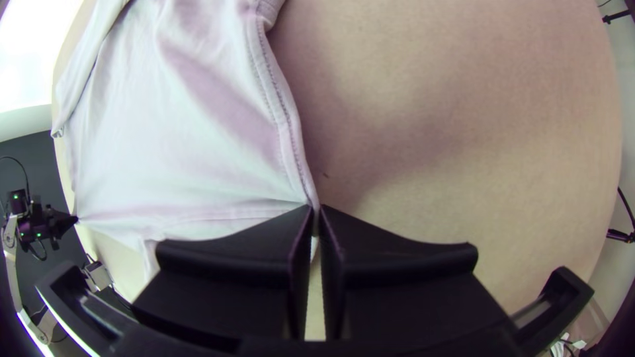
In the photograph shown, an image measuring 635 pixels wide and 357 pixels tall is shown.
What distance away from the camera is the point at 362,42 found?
109mm

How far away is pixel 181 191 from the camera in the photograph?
148 mm

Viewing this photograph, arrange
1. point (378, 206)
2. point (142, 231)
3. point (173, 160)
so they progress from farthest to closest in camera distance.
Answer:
point (142, 231) > point (173, 160) > point (378, 206)

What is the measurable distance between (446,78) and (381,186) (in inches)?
2.71

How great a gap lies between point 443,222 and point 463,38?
105 mm

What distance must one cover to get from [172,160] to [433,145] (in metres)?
0.171

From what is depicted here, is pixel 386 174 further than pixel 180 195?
No

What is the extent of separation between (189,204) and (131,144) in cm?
8.9

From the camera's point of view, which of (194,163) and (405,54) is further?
(194,163)

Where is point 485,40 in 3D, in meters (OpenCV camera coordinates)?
(0.094, -0.061, 0.089)

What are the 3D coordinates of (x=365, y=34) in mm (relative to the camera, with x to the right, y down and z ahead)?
(26, -62, 107)

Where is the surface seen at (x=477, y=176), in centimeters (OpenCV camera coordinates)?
(9.1, 1.4, 10.4)

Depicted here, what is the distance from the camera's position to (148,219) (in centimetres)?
17.4

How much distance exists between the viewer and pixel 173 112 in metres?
0.137

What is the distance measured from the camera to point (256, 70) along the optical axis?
4.28 inches

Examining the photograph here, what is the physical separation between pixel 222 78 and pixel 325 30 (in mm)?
65

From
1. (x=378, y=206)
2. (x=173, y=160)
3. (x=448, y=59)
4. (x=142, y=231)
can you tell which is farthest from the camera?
(x=142, y=231)

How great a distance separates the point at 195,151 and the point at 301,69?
0.086m

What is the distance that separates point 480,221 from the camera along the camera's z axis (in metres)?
0.107

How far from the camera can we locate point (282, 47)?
0.394 feet

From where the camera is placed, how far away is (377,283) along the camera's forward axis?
0.038 m

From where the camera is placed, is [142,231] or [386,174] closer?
[386,174]

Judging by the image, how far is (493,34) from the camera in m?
0.087
